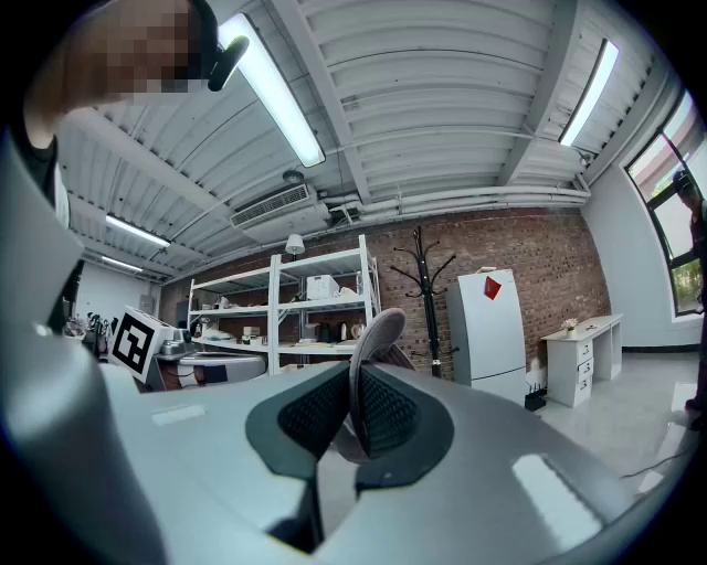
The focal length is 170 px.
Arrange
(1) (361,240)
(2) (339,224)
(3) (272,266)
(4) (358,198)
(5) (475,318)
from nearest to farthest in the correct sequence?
(5) (475,318)
(1) (361,240)
(3) (272,266)
(4) (358,198)
(2) (339,224)

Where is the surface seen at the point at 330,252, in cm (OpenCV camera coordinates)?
(-35.4, -40.9, 229.9)

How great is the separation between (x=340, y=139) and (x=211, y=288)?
282.5cm

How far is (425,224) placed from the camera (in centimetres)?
204.8

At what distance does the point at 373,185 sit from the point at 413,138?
0.766 meters

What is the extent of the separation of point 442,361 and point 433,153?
2.300m

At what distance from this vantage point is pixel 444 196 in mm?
1634

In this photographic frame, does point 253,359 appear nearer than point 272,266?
Yes

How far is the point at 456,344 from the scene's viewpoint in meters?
1.414

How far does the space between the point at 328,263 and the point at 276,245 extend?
1.378 metres

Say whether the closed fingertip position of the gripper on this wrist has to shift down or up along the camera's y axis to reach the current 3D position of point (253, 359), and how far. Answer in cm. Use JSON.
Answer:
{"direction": "down", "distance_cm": 4.5}

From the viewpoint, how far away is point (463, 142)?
1.289 m

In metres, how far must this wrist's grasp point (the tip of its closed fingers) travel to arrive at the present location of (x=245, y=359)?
0.149

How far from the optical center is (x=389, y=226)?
2.179m

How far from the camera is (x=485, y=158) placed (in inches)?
55.82

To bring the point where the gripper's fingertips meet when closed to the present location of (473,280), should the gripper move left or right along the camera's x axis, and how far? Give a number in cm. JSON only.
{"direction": "right", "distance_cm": 96.1}

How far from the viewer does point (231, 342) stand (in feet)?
5.586

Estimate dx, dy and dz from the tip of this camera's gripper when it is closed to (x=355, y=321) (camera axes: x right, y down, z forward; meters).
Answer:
(-0.005, 0.428, 1.842)

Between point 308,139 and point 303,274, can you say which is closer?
point 308,139

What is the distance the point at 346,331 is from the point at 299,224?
1.509m

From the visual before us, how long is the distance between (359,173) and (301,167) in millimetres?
658

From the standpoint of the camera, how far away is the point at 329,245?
233.0 centimetres

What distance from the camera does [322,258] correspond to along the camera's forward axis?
5.067 feet

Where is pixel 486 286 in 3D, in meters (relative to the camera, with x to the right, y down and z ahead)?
(1.060, 0.041, 1.157)

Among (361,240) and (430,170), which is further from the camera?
(430,170)

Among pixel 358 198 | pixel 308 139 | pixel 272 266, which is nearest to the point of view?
pixel 308 139

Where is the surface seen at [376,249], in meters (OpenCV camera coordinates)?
(0.261, -0.411, 2.151)
